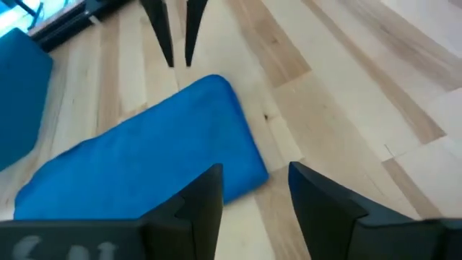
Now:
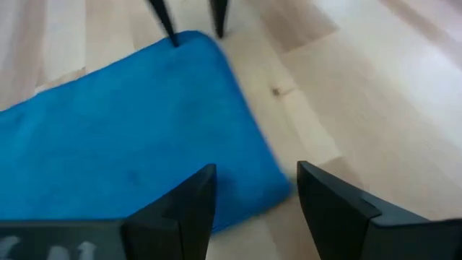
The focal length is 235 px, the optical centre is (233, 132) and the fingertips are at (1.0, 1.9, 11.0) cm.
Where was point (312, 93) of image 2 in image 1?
[287, 117]
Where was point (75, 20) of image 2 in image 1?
[137, 68]
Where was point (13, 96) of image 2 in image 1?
[105, 124]
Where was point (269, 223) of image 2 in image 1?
[257, 199]
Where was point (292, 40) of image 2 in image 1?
[280, 78]
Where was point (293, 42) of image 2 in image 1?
[280, 80]
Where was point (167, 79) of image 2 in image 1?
[197, 112]
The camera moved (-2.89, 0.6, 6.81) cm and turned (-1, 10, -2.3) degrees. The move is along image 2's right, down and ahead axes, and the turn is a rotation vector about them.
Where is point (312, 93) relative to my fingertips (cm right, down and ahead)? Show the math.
Same point in image 1: (287, 117)
Lens distortion: small
With the camera's turn undone = (287, 117) rotated by (1, -10, 2.3) degrees = (246, 115)
Disparity in x = 246 - 312 = -66 px
Pixels from centre = 246 - 233 = 13 px
Depth = (focal length * move right - pixels from centre * move ahead) / disparity = (235 * (-2.89) - 13 * 6.81) / (-66) = (-679.15 - 88.53) / (-66) = -767.68 / (-66) = 11.6 cm
Right of the camera = (x - centre x) * depth / focal length = (312 - 233) * 11.6 / 235 = 3.9 cm
Down from the camera = (y - centre y) * depth / focal length = (93 - 132) * 11.6 / 235 = -1.9 cm
Offset = (right, down, depth) - fingertips = (3.9, -1.9, 11.6) - (1.0, 1.9, 11.0) = (2.9, -3.8, 0.6) cm
Would the fingertips close on that exact spot? no
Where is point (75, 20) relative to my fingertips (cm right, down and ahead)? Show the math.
Same point in image 1: (137, 68)
Lens distortion: small
With the camera's turn undone = (137, 68) rotated by (1, -10, 2.3) degrees = (87, 52)
Disparity in y = 52 - 20 = 32 px
Pixels from centre = 52 - 132 = -80 px
Depth = (focal length * move down - pixels from centre * move ahead) / disparity = (235 * 0.6 - (-80) * 6.81) / 32 = (141 - (-544.8)) / 32 = 685.8 / 32 = 21.4 cm
Right of the camera ≈ -14.6 cm
Down from the camera ≈ -10.4 cm
Offset = (right, down, depth) - fingertips = (-14.6, -10.4, 21.4) - (1.0, 1.9, 11.0) = (-15.6, -12.3, 10.4) cm
Would the fingertips close on that exact spot? no
